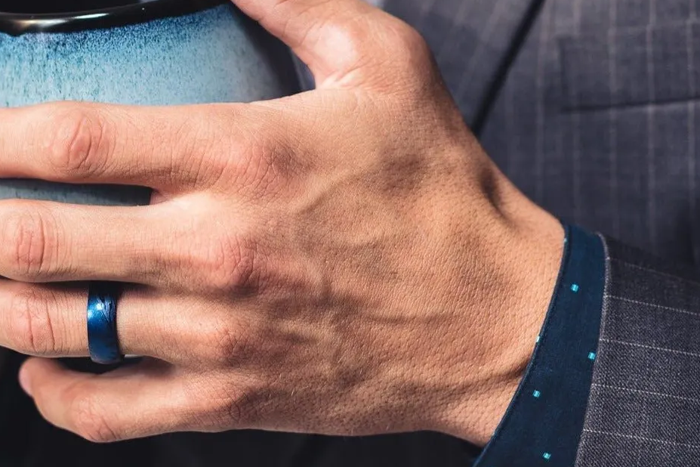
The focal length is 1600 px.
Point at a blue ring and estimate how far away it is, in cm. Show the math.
Position in the image: (103, 324)
Edges: (102, 283), (105, 366)
Apparent size = √((105 - 102)² + (366 - 283)²) = 83 px
Actual size ≈ 2.2 cm
Distance = focal length × actual size / apparent size = 1600 × 2.2 / 83 = 42.4 cm
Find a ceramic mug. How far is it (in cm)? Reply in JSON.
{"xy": [103, 47], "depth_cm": 41.0}
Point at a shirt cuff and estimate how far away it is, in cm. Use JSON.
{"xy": [550, 396], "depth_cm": 45.9}
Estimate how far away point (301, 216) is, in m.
0.43
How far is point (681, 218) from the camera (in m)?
0.53
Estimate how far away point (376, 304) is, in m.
0.44
